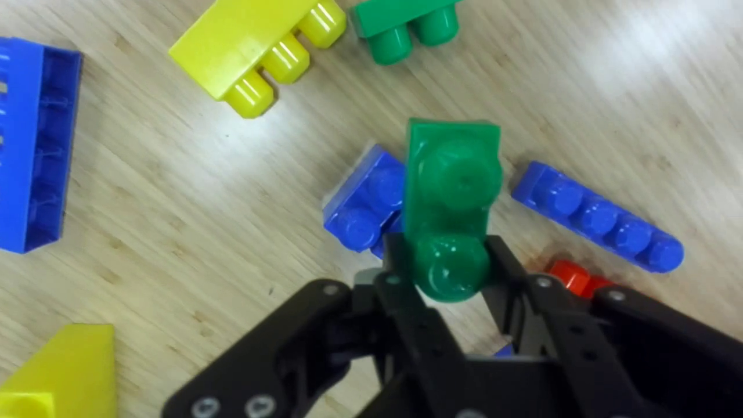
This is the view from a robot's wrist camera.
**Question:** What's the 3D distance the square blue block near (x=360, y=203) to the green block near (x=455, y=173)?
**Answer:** 5.2 inches

